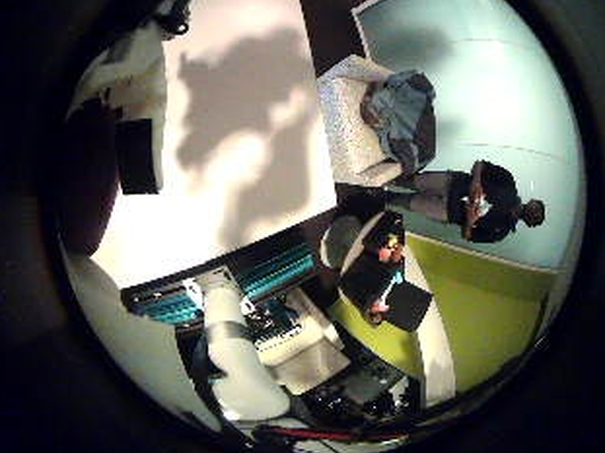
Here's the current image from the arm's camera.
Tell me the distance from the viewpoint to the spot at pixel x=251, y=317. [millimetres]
645 mm
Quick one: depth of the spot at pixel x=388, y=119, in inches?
30 in
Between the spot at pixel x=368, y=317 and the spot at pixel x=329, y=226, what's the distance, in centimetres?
92 cm
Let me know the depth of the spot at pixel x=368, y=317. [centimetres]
73 cm
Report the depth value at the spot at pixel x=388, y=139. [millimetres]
838 mm
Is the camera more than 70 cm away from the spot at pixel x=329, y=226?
yes
